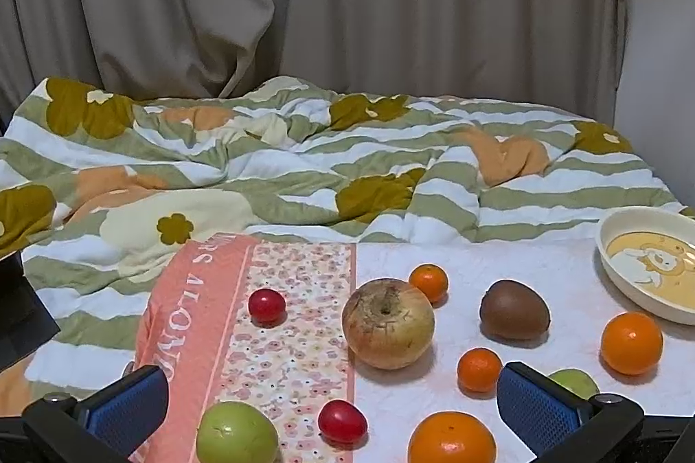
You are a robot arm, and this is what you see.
1. If this photo were flipped left-to-right, would the green apple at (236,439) be to the left or right of the kiwi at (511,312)?
right
2. With x counting up from the image's left edge, would assigning the red cherry tomato at (343,423)'s x to the kiwi by mistake give an x that is too large or too small?
too small
3. Suppose the green apple and the red cherry tomato at (343,423) swapped spots. In the image, which side of the red cherry tomato at (343,423) would the green apple then be on: left or right?
right
